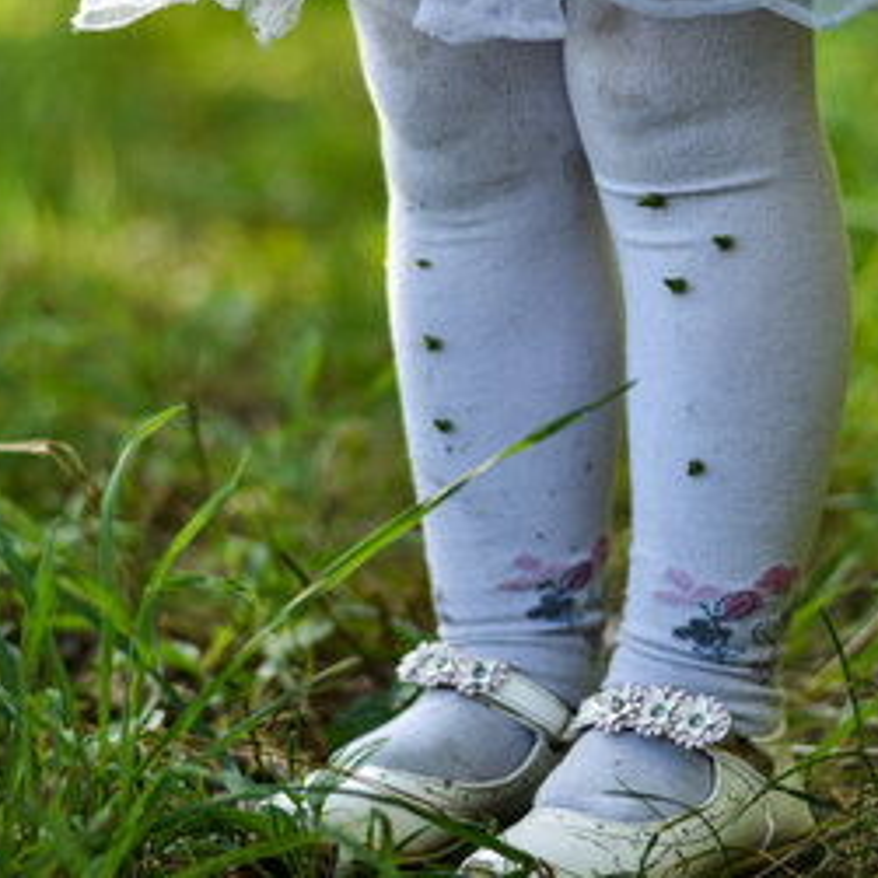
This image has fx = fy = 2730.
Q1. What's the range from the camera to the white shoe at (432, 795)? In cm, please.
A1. It's about 95.5 centimetres away.

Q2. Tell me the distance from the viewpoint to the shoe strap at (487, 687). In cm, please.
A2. It's roughly 98.0 centimetres from the lens.

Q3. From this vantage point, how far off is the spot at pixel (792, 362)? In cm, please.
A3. About 93.6 centimetres from the camera.

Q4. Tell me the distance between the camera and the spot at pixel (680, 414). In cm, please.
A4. 94.3 centimetres or so.

